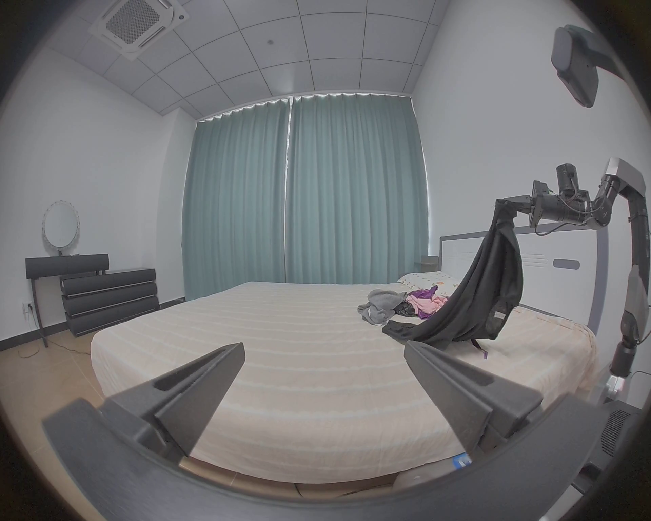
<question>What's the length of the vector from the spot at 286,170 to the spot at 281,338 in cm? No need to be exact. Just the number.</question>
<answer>198</answer>
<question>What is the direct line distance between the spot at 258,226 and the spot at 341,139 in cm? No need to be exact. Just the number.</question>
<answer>149</answer>
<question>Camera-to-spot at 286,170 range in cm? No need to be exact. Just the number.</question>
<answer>197</answer>
